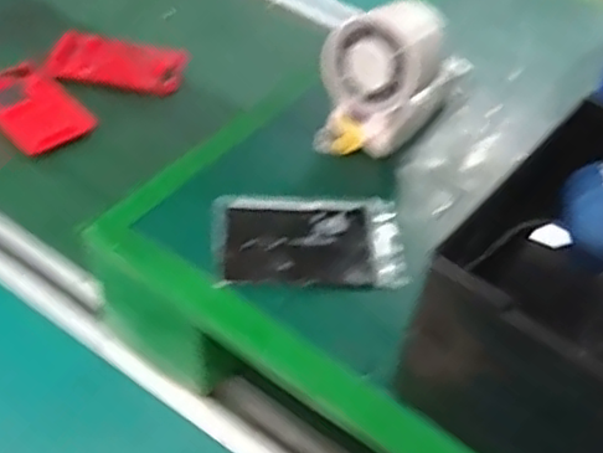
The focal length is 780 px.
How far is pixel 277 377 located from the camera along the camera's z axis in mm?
431

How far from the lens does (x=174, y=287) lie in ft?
1.474

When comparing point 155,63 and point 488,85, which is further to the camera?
point 155,63

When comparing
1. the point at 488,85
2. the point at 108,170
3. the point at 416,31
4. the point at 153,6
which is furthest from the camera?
the point at 153,6

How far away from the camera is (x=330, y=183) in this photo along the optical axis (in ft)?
1.730

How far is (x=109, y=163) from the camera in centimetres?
67.2

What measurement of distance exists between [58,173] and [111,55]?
152mm

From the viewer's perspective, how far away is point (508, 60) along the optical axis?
62.7 centimetres

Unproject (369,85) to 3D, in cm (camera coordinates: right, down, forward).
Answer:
(4.2, -8.8, 49.6)

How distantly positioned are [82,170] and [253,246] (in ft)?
0.854

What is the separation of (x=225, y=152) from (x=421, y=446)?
236 mm

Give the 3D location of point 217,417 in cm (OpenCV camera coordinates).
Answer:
(-5.7, 13.0, 52.6)

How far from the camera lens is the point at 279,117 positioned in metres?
0.559

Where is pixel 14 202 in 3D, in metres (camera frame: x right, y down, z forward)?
(-0.243, -0.020, 0.658)

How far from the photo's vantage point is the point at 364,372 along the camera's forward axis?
42.1 cm

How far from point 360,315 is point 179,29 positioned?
0.505 metres

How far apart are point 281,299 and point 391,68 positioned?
15.9cm

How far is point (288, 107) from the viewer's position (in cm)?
56.8

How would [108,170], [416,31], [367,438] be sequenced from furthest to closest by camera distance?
[108,170], [416,31], [367,438]

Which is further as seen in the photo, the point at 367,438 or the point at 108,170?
the point at 108,170

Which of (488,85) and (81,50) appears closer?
(488,85)

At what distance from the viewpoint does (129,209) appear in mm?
484

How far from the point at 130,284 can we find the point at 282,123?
163mm
